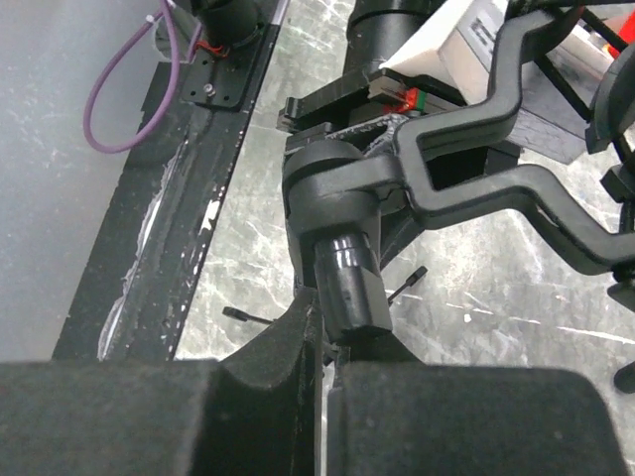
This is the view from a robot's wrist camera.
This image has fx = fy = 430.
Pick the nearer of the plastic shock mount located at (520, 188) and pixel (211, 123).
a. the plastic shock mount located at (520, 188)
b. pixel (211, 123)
a
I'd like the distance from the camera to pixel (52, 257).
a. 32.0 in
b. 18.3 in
b
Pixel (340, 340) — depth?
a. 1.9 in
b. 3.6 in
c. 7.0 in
b
